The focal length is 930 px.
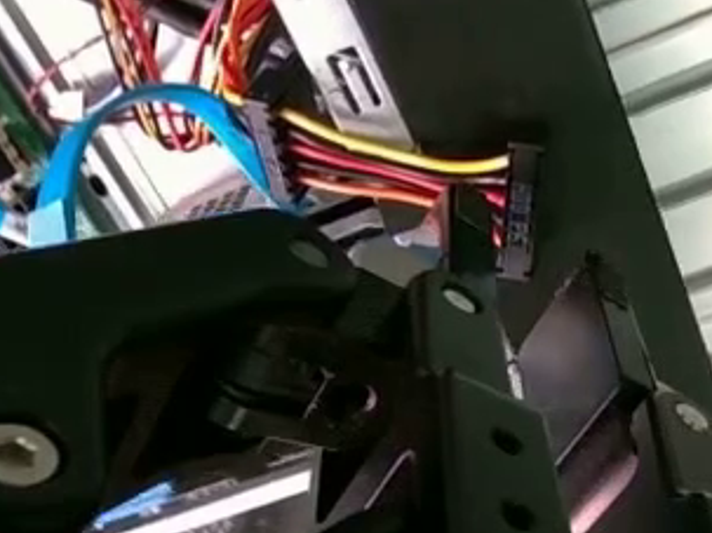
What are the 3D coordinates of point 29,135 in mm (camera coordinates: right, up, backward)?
(-114, 45, -344)

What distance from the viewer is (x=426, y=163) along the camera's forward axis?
16.0 centimetres

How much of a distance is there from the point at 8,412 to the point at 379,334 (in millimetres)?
47

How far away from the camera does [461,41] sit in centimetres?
15.7

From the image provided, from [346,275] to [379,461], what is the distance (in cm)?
2.4

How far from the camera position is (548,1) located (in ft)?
0.499

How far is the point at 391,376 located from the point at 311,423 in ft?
0.036

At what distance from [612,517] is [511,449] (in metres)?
0.029

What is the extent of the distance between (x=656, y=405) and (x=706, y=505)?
0.025 metres

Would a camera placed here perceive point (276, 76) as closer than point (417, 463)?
No

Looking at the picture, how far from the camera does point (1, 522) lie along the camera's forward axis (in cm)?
6.7

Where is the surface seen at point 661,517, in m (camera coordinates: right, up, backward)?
(0.034, -0.028, -0.100)

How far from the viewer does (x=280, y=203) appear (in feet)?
0.588

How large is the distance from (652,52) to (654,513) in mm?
255

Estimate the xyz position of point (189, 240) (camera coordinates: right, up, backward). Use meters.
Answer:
(-0.018, 0.003, -0.106)

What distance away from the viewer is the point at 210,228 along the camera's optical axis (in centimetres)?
11.0

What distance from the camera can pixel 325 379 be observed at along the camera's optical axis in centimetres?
10.9

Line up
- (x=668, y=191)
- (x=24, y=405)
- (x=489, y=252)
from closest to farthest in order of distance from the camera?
(x=24, y=405) → (x=489, y=252) → (x=668, y=191)

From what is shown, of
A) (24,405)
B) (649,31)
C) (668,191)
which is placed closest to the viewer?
(24,405)

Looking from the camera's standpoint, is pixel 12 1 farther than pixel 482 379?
Yes

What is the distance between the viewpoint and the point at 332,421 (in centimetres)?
11.0

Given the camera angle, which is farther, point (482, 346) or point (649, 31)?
point (649, 31)

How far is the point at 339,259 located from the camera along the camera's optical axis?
11.7cm
